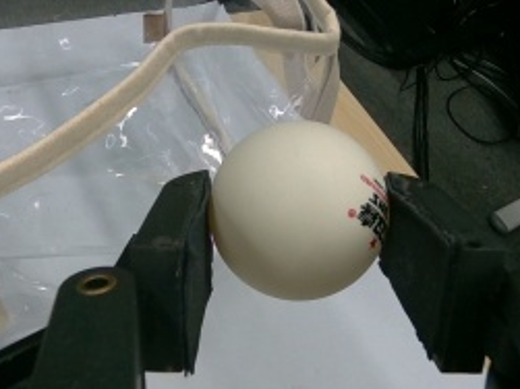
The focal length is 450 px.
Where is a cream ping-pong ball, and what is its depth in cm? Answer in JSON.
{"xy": [299, 212], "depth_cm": 8.1}
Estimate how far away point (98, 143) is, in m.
0.359
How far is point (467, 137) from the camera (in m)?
1.498
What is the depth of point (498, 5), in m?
1.679
